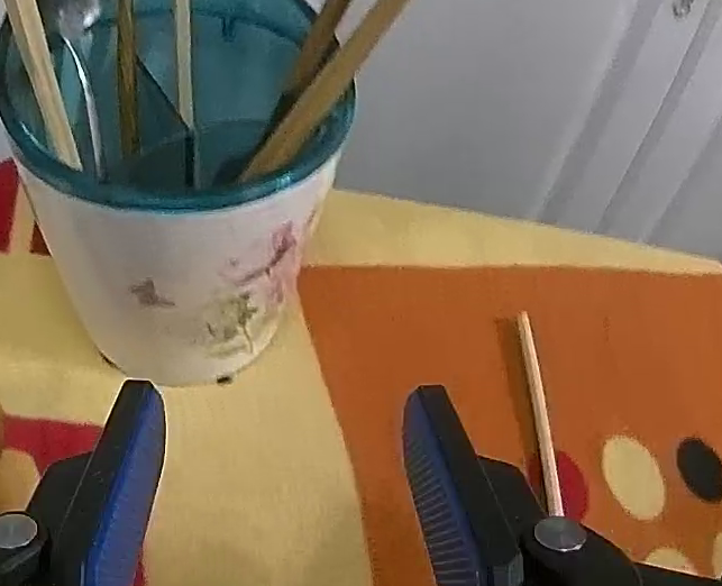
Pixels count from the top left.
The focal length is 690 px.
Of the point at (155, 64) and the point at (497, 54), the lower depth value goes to the point at (155, 64).
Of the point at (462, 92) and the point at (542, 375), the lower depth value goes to the point at (542, 375).
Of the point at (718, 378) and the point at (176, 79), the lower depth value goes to the point at (176, 79).
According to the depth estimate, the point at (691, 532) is 27 centimetres from the camera.
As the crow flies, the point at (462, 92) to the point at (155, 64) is 44 centimetres.
